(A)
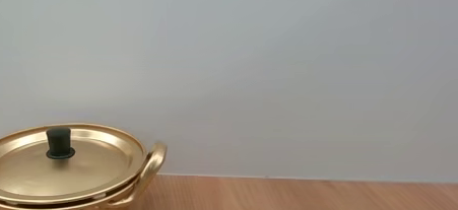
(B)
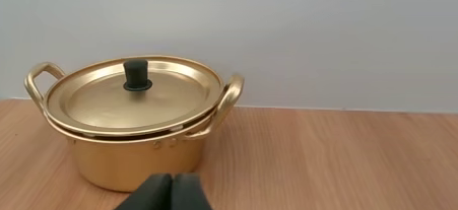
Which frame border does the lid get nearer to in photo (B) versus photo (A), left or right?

right

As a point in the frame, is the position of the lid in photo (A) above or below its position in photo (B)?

below

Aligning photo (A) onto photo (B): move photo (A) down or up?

up

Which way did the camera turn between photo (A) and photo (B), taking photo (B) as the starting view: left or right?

right

